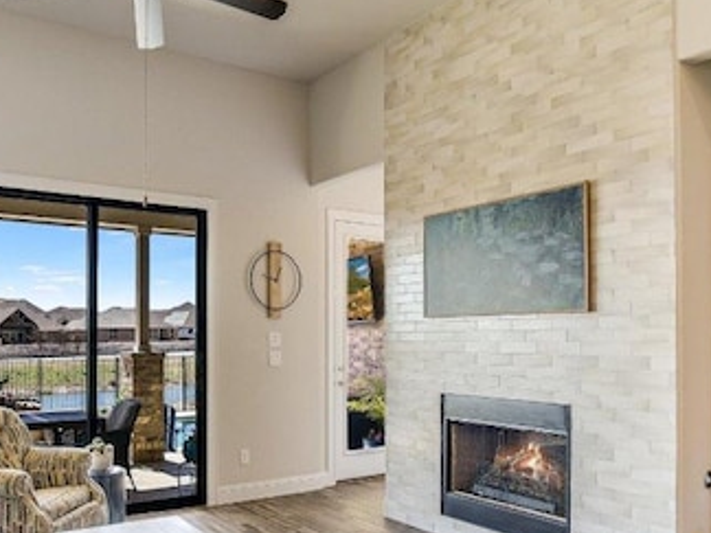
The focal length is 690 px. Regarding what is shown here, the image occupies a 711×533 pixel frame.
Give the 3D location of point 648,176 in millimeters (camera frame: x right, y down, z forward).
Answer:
(1443, -433, 3691)

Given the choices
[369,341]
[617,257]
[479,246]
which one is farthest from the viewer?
[369,341]

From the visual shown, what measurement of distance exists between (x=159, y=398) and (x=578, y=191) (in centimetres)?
347

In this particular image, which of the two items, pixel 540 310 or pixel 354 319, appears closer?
pixel 540 310

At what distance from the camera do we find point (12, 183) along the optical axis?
4714mm

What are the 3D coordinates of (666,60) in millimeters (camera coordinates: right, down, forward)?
(1497, -991, 3682)

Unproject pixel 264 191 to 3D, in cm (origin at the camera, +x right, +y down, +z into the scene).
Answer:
(-80, -63, 598)

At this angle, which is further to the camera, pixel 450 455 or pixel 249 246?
pixel 249 246

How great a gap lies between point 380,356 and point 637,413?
358cm

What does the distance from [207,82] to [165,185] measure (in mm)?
959

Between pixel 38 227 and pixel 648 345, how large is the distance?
4.09 m

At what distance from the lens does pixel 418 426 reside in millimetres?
4866

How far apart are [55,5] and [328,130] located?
7.80ft

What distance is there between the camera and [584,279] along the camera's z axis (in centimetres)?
389

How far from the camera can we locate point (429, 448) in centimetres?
476

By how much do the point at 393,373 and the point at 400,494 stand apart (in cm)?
88

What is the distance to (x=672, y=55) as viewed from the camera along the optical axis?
3.67 meters

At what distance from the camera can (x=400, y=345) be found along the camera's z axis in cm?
510

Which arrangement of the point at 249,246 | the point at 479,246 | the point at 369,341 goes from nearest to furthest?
the point at 479,246 → the point at 249,246 → the point at 369,341

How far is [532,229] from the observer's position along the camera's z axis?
421 centimetres

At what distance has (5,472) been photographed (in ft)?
11.3

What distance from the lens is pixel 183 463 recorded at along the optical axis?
216 inches

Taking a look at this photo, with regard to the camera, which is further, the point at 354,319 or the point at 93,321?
the point at 354,319
